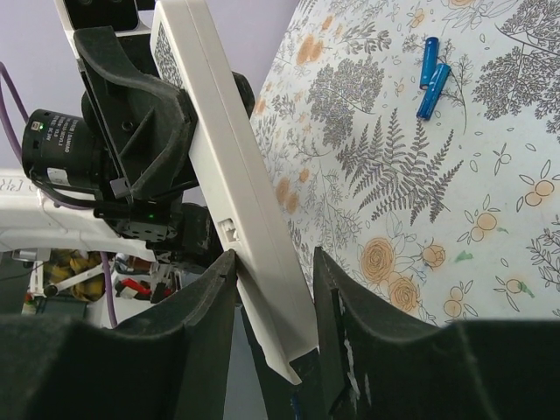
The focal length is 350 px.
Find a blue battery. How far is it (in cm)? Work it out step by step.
Pixel: (436, 85)
Edges: (422, 118), (445, 64)
Apparent size = √((445 - 422)² + (118 - 64)²) = 59 px
Actual size ≈ 4.4 cm
Distance from the camera = focal length × actual size / apparent size = 350 × 4.4 / 59 = 26.1 cm
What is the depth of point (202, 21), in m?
0.132
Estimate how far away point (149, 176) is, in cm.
16.9
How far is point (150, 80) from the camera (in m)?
0.151
